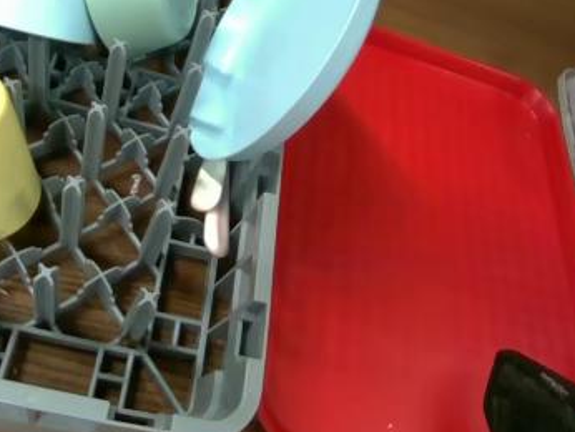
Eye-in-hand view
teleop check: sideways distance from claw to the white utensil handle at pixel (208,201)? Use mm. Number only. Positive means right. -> -13
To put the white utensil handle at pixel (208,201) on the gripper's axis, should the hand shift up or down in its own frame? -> down
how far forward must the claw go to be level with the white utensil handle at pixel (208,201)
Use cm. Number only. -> 24.4
